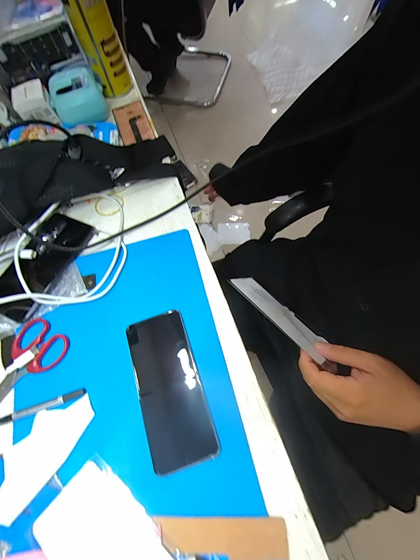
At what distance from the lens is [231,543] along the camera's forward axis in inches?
9.07

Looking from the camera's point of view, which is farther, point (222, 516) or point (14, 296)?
point (14, 296)

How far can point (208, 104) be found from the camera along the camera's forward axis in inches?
65.94

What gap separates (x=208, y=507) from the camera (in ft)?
0.797

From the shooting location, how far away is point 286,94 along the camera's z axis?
1.653 meters

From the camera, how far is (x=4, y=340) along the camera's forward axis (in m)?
0.325

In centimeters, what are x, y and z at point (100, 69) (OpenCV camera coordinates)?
(-20.1, -38.5, 45.1)

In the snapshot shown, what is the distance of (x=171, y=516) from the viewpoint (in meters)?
0.240

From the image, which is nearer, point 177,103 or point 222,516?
point 222,516

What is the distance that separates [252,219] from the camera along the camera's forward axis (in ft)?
4.225

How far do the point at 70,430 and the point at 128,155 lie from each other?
0.360 meters

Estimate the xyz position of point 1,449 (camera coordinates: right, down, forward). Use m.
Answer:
(-0.230, 0.188, 0.272)

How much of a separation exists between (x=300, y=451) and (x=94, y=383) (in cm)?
40.6

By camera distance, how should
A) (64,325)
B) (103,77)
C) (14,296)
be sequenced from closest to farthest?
(14,296) < (64,325) < (103,77)

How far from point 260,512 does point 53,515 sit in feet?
0.649

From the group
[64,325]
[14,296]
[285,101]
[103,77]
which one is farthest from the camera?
[285,101]

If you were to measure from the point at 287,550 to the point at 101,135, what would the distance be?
2.003ft

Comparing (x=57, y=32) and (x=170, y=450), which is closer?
(x=170, y=450)

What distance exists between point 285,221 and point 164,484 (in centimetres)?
47.8

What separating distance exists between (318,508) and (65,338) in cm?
49.5

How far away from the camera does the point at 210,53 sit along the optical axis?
6.658 feet

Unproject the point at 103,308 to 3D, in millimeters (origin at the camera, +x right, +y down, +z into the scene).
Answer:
(-139, 37, 322)

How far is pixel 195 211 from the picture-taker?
1.322 m
